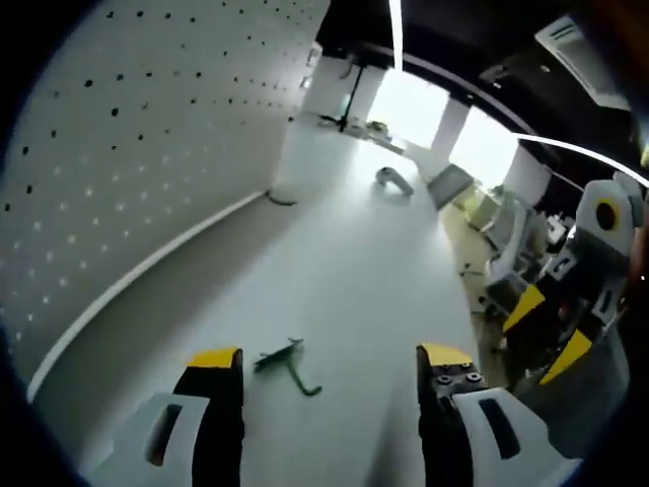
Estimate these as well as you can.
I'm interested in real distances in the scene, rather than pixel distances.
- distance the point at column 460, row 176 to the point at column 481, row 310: 58.9 inches
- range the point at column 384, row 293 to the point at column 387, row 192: 15.8 inches
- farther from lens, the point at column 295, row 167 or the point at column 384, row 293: The point at column 295, row 167
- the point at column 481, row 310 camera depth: 61.2 inches
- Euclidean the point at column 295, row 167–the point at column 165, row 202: 15.2 inches
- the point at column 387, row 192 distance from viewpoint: 22.5 inches
